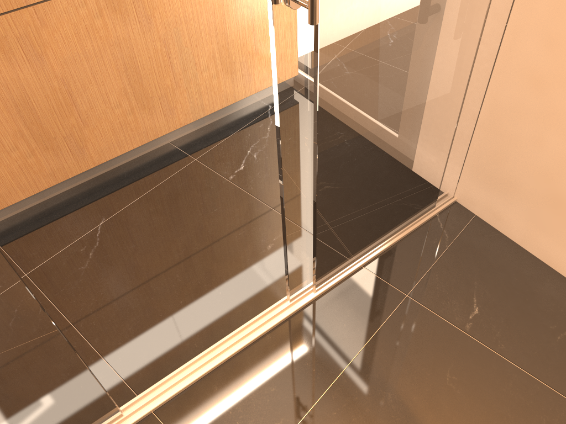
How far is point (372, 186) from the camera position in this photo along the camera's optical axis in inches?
70.9

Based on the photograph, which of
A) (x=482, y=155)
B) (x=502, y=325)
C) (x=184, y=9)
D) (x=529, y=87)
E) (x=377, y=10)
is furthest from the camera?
(x=184, y=9)

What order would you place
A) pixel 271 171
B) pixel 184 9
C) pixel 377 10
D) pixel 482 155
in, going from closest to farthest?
pixel 377 10 < pixel 482 155 < pixel 184 9 < pixel 271 171

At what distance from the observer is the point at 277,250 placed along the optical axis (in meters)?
2.22

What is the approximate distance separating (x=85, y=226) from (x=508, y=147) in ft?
6.34

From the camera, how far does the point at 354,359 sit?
6.07ft

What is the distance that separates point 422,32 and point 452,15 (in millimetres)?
129

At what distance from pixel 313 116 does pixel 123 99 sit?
1323 mm

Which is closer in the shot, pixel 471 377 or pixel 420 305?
pixel 471 377

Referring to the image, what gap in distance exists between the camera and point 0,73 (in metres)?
1.97

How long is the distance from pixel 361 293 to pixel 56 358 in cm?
118

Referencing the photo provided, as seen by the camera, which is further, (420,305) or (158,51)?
(158,51)

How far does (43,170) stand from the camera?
2336mm

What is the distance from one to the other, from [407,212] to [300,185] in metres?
0.75

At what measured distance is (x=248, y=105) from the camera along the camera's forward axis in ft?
9.78

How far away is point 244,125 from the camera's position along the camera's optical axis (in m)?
2.85

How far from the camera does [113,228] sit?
7.70 ft

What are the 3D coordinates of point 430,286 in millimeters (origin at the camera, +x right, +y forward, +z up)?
(617, 2052, -314)

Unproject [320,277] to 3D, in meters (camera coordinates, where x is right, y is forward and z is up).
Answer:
(0.15, 1.98, -0.26)

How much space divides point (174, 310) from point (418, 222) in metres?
1.16

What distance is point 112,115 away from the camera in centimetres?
239

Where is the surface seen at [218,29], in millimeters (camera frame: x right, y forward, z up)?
(-325, 2476, 923)

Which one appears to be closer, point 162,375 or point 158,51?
point 162,375
